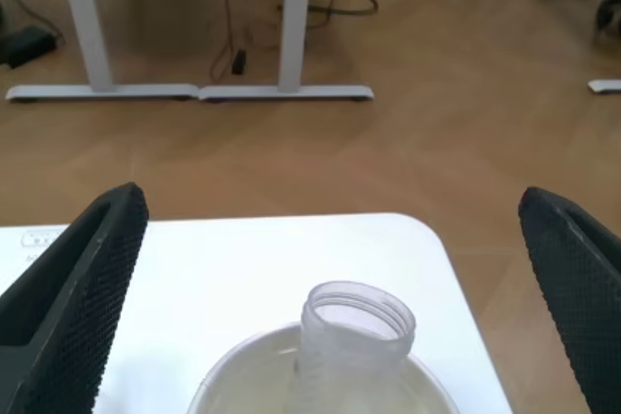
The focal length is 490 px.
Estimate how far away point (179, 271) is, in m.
0.270
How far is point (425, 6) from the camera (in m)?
2.215
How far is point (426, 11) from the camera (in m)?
2.180
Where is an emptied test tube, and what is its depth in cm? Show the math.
Pixel: (358, 323)
Endpoints: (295, 372), (390, 388)
Size in the image = sqrt((390 - 295)^2 + (388 - 372)^2) = 96 px
Physical size: about 2.9 cm
Distance = focal length * physical size / size in the image = 490 * 2.9 / 96 = 14.8 cm
